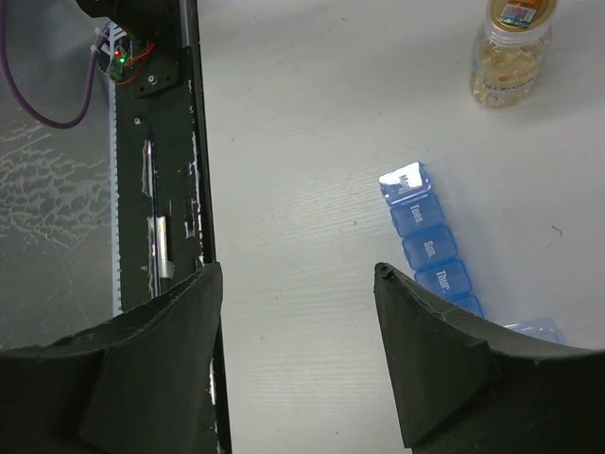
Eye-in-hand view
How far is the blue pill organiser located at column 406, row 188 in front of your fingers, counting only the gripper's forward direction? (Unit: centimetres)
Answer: around 13.6 centimetres
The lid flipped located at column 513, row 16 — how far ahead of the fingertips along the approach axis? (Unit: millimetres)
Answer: around 165 millimetres
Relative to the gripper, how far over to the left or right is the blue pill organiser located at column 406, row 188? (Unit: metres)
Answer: right 0.089 metres
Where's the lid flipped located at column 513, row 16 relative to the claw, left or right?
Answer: right
